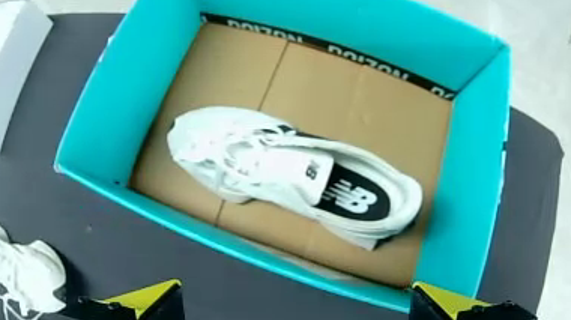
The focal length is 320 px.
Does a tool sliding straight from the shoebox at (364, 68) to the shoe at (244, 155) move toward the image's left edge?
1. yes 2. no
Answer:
1
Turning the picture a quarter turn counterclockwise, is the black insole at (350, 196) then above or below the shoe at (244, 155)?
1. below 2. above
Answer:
2
